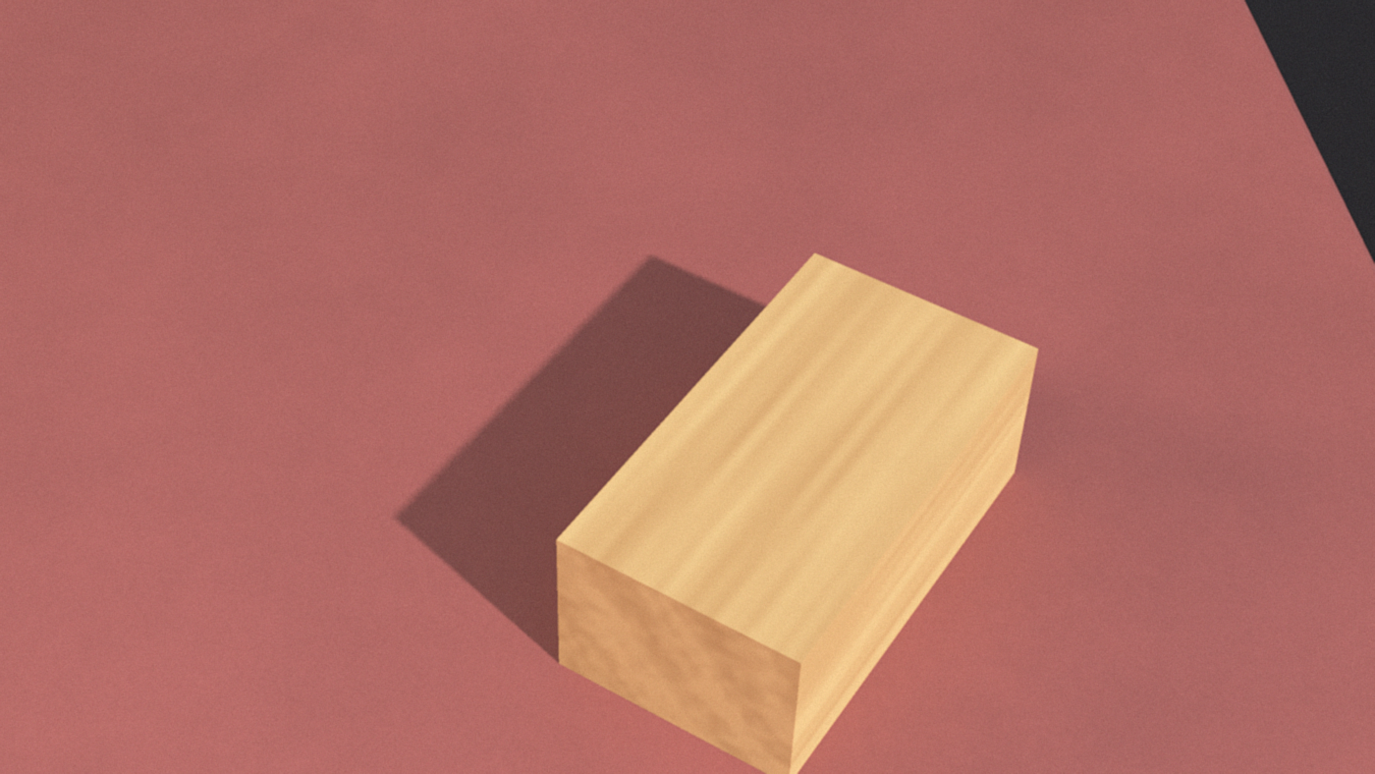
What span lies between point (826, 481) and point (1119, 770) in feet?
0.174

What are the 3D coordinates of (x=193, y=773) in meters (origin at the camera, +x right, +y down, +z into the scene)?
(-0.063, 0.049, 0.282)

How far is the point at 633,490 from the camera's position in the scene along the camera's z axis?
28.4 centimetres

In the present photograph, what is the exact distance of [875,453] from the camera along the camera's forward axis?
0.290m

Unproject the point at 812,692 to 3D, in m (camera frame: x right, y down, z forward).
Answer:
(0.016, 0.038, 0.275)

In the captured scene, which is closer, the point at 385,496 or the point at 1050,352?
the point at 385,496

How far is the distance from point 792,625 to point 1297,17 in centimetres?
56.9

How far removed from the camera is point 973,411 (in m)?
0.296

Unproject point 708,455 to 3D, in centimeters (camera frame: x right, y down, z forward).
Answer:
(0.3, 0.9, 28.9)

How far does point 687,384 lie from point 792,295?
0.030 metres

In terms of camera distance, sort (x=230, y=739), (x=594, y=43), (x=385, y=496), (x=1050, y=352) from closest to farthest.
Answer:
(x=230, y=739) → (x=385, y=496) → (x=1050, y=352) → (x=594, y=43)

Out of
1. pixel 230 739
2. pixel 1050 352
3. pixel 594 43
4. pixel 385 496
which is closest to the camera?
pixel 230 739

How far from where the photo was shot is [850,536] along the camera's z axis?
280 mm

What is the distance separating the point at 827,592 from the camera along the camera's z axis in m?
0.273

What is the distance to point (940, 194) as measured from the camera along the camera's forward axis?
0.367m

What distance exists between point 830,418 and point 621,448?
0.137ft

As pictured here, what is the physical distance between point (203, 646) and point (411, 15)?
0.476ft

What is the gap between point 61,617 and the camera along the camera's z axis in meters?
0.299

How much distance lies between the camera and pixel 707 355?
33.9 cm

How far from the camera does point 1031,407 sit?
33.3 cm

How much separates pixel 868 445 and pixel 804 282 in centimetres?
3.2

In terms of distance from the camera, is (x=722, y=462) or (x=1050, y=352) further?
(x=1050, y=352)
